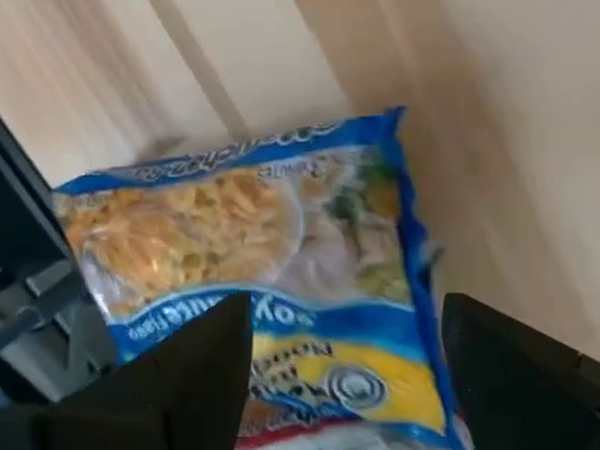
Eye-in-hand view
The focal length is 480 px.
1. Estimate the true distance between the spot at (590,138) and the spot at (39,156). A rough figure will do.
9 in
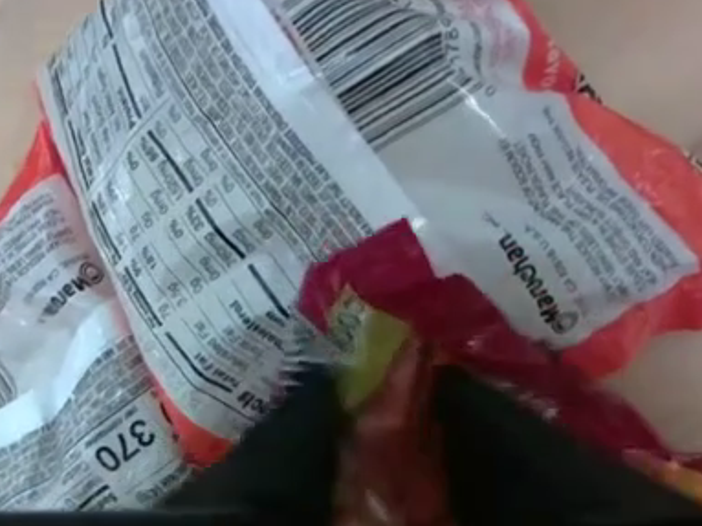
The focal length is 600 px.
2. Estimate the true distance between the spot at (471,451) and the spot at (61,475). A rough figure will do.
4 in
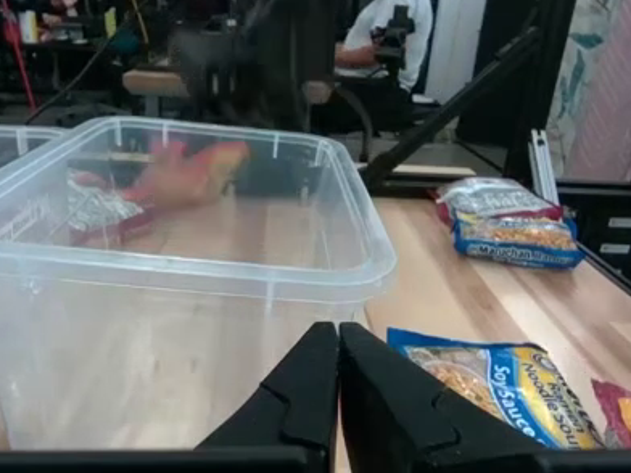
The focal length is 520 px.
3. Estimate the true distance between the spot at (511,460) and the spot at (41,341). A rough figure will do.
9 in
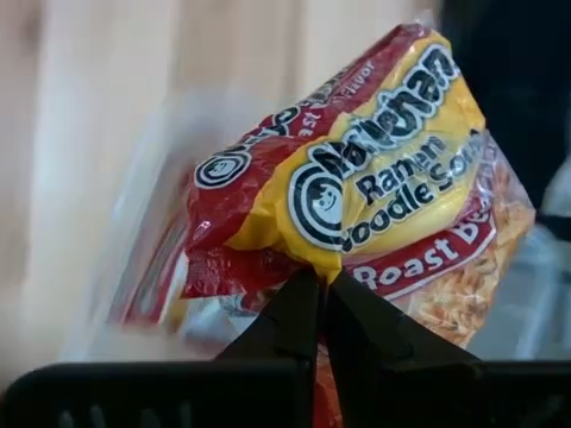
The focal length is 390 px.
4. Estimate the true distance between the spot at (271,245) and the spot at (149,79). A rough figure will do.
10 in
